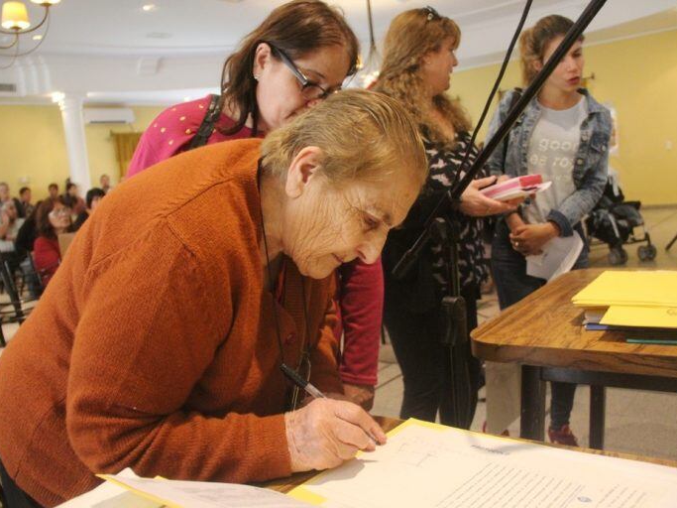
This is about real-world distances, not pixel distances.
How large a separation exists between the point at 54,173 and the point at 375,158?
43.5ft

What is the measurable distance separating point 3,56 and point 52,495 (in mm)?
10211

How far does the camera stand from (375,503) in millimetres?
678

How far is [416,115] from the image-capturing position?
1.73 meters

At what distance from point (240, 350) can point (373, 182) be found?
10.2 inches

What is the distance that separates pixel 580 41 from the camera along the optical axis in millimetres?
1839

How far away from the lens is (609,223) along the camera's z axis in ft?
18.9

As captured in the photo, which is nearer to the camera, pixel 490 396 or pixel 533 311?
pixel 533 311

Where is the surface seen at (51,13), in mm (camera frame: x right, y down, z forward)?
(-3436, -2873, 7832)

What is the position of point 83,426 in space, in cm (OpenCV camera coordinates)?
(-27, 18, 69)

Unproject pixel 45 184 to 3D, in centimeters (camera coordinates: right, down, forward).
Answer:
(-567, -135, 1266)

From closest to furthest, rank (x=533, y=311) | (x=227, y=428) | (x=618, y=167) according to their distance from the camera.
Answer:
(x=227, y=428)
(x=533, y=311)
(x=618, y=167)

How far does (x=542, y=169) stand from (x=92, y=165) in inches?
515

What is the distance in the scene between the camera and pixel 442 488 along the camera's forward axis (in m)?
0.69

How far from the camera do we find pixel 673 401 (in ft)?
8.81

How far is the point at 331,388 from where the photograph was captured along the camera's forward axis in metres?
1.06

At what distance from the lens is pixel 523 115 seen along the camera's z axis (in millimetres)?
2109

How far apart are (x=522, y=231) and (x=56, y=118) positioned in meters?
12.6

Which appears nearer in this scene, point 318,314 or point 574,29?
point 574,29

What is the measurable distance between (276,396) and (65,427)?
0.27 meters

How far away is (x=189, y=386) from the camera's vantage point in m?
0.74

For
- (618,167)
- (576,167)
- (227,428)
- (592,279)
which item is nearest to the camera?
(227,428)

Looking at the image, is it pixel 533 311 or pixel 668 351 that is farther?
pixel 533 311
